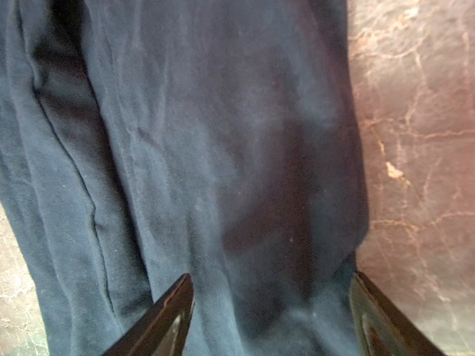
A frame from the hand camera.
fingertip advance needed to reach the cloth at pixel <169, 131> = 3 centimetres.
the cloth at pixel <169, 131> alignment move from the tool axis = Left by 5 centimetres and up by 6 centimetres.
